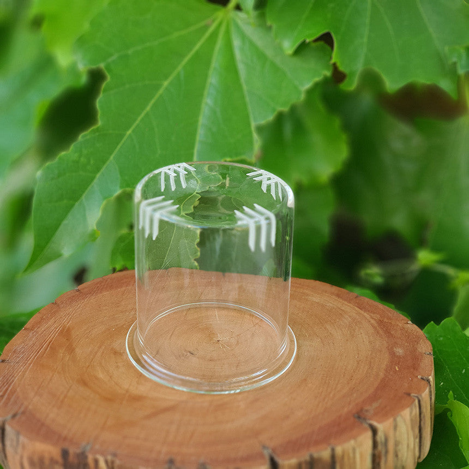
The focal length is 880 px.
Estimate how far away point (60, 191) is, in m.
0.443
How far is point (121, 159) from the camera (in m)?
0.455
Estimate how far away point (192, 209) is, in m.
0.379
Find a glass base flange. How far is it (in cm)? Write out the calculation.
Position in the image: (211, 349)
Opposite edges: (126, 346), (294, 351)
Size in pixels = sqrt((294 - 126)^2 + (351 - 346)^2) = 168 px
Physical size: about 7.0 cm
Distance = focal length * physical size / size in pixels = 880 * 7.0 / 168 = 36.7 cm
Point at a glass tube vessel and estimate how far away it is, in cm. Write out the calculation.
Position in the image: (213, 276)
Opposite edges: (211, 391), (213, 163)
Size in pixels = sqrt((213 - 211)^2 + (391 - 163)^2) = 228 px
Physical size: about 9.8 cm
Distance = focal length * physical size / size in pixels = 880 * 9.8 / 228 = 37.8 cm
